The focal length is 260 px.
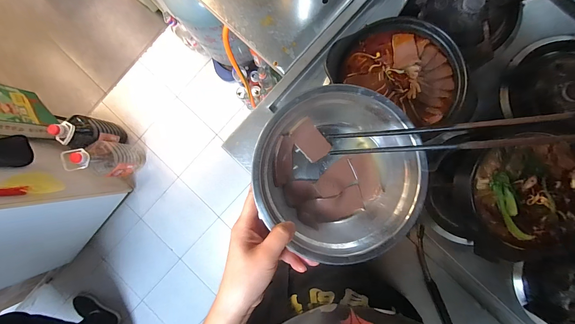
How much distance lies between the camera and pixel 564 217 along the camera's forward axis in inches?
14.51

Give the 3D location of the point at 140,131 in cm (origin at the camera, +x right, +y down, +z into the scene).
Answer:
(-75.8, -15.8, 136.0)

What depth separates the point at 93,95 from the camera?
155.4cm

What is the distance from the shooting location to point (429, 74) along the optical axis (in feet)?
1.33

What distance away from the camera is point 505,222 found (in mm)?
375

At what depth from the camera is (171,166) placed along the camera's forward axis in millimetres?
1349

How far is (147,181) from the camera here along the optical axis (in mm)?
1345

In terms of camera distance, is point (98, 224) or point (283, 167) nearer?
point (283, 167)

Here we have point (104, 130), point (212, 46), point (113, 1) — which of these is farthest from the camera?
point (113, 1)

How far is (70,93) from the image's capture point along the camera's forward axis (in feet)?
5.02

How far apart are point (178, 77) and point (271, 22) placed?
96.4 centimetres

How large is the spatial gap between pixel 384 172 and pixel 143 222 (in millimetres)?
1331

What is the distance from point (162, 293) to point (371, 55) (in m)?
1.48

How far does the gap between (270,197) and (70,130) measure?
1205 millimetres

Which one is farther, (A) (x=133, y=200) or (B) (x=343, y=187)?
(A) (x=133, y=200)

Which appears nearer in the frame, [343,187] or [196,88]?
[343,187]

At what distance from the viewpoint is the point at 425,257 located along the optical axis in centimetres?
50.6

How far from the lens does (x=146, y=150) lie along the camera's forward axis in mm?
1355

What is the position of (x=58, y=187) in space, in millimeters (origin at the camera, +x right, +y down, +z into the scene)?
(-863, 94, 992)

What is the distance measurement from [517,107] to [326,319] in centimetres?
51.9

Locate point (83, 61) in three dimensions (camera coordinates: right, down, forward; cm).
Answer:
(-123.2, -60.5, 158.9)

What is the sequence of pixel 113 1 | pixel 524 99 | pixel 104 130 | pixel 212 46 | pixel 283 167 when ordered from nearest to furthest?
1. pixel 283 167
2. pixel 524 99
3. pixel 212 46
4. pixel 104 130
5. pixel 113 1

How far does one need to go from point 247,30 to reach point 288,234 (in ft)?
1.51
